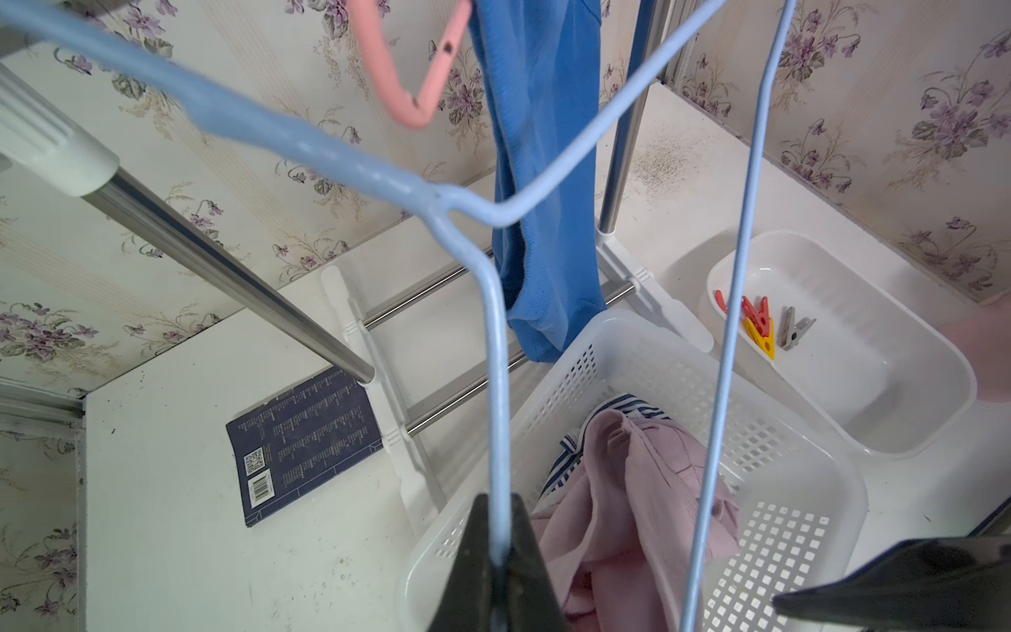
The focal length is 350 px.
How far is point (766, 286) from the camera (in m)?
0.481
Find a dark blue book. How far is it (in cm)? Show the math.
Position in the image: (310, 433)
Endpoints: (271, 399), (321, 484)
Size in pixels = √((321 - 271)² + (484 - 399)²) = 99 px
Physical size ≈ 13.3 cm
Distance = focal length × physical size / size in pixels = 350 × 13.3 / 99 = 47.0 cm
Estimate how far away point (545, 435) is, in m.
0.400
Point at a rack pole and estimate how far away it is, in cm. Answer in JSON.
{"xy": [124, 198], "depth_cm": 18.1}
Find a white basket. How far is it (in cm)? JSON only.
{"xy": [795, 481], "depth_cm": 33.2}
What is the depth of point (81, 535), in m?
0.462
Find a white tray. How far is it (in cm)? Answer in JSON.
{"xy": [872, 376], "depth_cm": 42.1}
